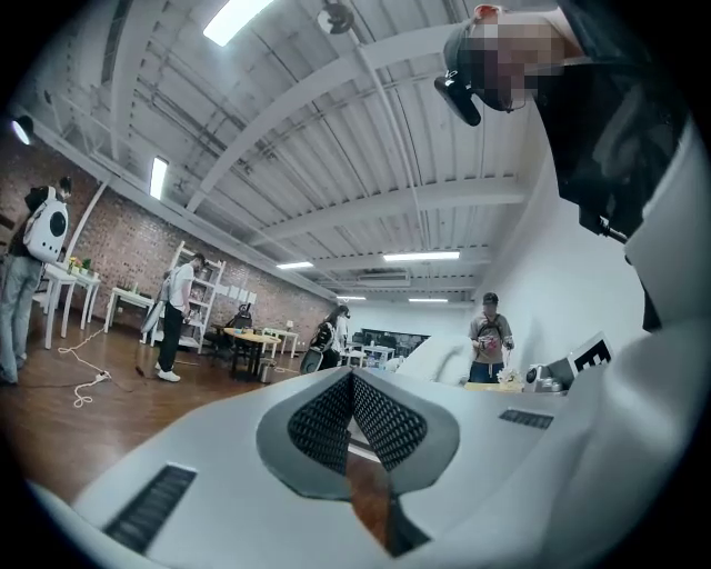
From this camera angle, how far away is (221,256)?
11.445ft

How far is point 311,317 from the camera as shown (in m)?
6.281

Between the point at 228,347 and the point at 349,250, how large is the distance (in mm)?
3361

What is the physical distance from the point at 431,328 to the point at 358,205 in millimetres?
4311

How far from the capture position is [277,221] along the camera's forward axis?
10.533ft

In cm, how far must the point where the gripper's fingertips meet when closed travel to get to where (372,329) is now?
576.4

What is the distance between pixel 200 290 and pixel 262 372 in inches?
93.38

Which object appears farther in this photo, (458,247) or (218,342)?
(458,247)

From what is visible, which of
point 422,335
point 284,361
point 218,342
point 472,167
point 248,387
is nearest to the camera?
point 472,167

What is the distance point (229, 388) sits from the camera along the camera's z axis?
1777 millimetres

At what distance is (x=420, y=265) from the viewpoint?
409.2cm

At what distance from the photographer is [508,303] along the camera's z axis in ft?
7.826

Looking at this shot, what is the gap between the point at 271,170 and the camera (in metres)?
1.962

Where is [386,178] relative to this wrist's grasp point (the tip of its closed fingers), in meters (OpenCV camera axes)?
(0.397, -1.422, 1.830)

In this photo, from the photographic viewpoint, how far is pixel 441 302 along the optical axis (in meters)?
4.945

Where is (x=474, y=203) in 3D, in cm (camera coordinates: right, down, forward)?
(144.8, -96.7, 165.4)

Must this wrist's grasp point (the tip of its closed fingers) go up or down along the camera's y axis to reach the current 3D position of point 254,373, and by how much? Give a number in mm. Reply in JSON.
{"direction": "down", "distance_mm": 1594}

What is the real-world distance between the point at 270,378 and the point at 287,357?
2.452m

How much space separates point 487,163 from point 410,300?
13.683 feet

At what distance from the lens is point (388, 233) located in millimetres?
3133

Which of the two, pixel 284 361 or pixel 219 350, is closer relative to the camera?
pixel 219 350

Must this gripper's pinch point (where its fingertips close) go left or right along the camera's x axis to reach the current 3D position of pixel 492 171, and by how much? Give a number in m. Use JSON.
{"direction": "right", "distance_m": 1.654}

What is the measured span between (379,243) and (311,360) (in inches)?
103.36

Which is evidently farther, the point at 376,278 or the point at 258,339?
the point at 376,278

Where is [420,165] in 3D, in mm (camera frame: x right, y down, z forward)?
(781, -1416, 1672)

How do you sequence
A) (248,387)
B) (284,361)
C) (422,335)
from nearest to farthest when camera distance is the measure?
1. (248,387)
2. (284,361)
3. (422,335)

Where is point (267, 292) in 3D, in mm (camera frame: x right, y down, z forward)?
(-2630, 268, 4694)
